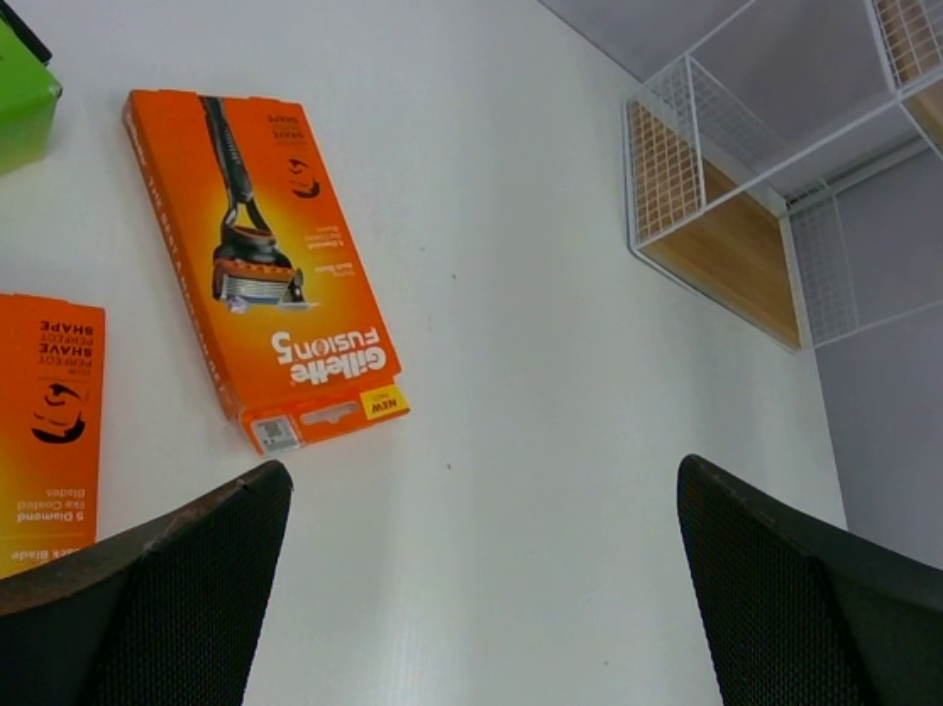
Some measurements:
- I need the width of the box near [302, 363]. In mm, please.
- 101 mm
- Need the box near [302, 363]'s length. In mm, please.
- 197 mm
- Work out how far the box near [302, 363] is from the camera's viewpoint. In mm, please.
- 349 mm
